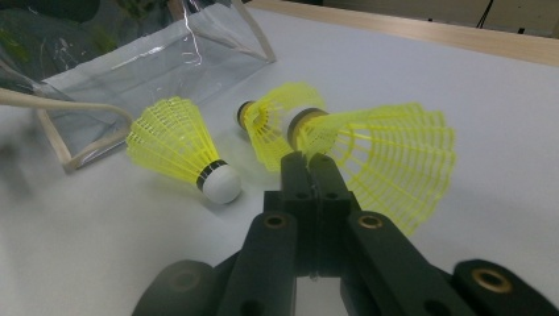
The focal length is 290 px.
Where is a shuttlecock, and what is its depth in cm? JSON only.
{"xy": [172, 148], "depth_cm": 19.4}
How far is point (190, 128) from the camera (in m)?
0.201
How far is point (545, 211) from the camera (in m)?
0.159
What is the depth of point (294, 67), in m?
0.324
